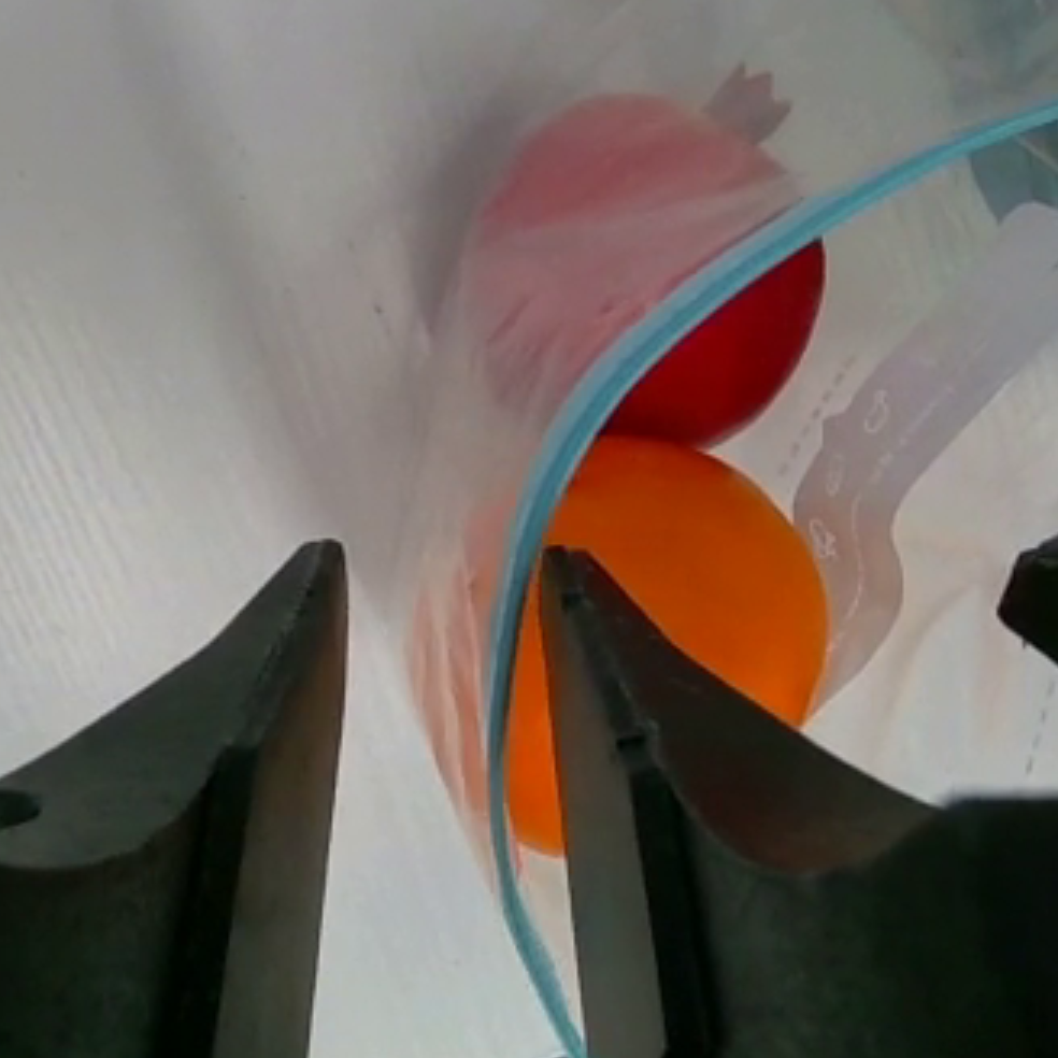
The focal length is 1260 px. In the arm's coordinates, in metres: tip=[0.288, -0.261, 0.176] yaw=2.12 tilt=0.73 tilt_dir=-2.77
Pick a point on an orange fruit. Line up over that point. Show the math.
Orange fruit: pixel (675, 524)
Spot straight below the gripper: (354, 393)
Error right in the image ≈ 0.045 m
Error up in the image ≈ -0.007 m
Image right, in the arm's axes = (cos(yaw), sin(yaw)) = (cos(2.12), sin(2.12)) = (-0.522, 0.853)
Image up, in the arm's axes = (-sin(yaw), cos(yaw)) = (-0.853, -0.522)
Move = error right × image right + error up × image up = 0.045 × (-0.522, 0.853) + (-0.007) × (-0.853, -0.522) = (-0.018, 0.042) m
Goal = tip + move = (0.288, -0.261) + (-0.018, 0.042) = (0.270, -0.219) m
Length of the move = √((-0.018)² + 0.042²) = 0.046 m
Lined up to begin with (within 0.02 m)? 0.046 ≥ 0.02, so no
